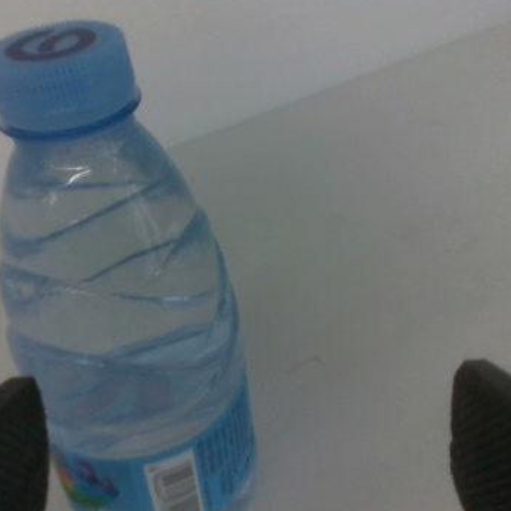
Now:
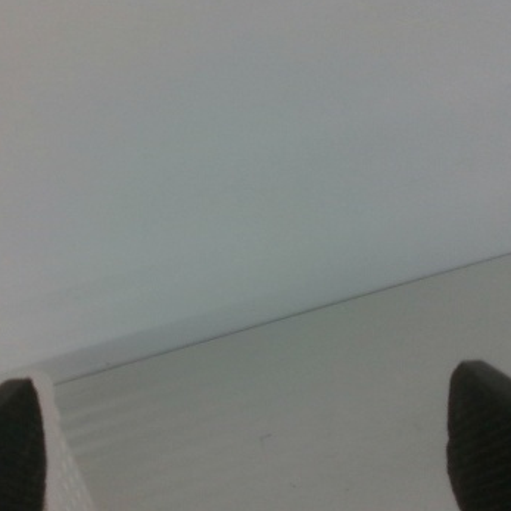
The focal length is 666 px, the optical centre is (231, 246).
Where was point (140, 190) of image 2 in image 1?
out of view
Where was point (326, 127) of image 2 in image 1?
out of view
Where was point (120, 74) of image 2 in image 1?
out of view
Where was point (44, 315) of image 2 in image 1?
out of view
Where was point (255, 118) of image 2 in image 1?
out of view
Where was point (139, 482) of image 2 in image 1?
out of view
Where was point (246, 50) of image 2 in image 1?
out of view
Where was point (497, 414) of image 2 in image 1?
on the gripper
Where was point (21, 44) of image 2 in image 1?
out of view
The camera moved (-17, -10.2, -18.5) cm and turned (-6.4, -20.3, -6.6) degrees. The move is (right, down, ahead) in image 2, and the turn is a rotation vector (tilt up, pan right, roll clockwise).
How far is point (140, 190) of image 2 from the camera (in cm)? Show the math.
Same point in image 1: out of view, so can't triangulate
Depth by eye ≈ 51.2 cm
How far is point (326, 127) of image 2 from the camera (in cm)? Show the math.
Same point in image 1: out of view, so can't triangulate
Depth by eye ≈ 51.1 cm
